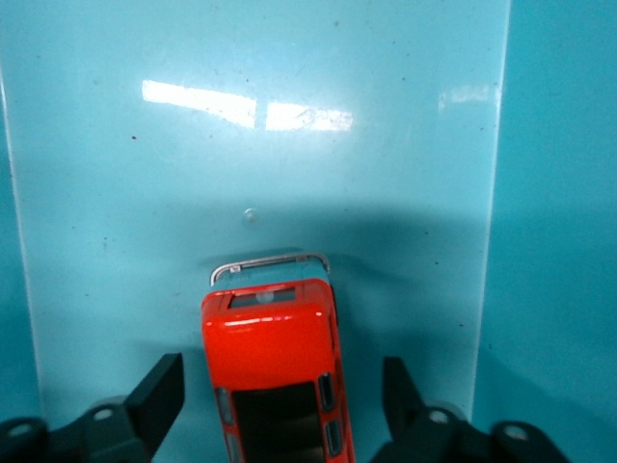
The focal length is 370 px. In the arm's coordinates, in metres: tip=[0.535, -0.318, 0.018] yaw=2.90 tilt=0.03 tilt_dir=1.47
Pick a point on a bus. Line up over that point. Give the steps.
Bus: pixel (275, 370)
Going straight down, the gripper lands at: (286, 368)
Offset right in the image ≈ -0.002 m
Offset up in the image ≈ 0.016 m
Image right, in the arm's axes = (cos(yaw), sin(yaw)) = (cos(2.90), sin(2.90)) = (-0.971, 0.239)
Image up, in the arm's axes = (-sin(yaw), cos(yaw)) = (-0.239, -0.971)
Move = offset right × image right + offset up × image up = -0.002 × (-0.971, 0.239) + 0.016 × (-0.239, -0.971) = (-0.002, -0.016) m
Target = tip + move = (0.535, -0.318) + (-0.002, -0.016) = (0.533, -0.334) m
Distance to move = √((-0.002)² + (-0.016)²) = 0.016 m
Lined up already (within 0.02 m)? 0.016 < 0.02, so yes
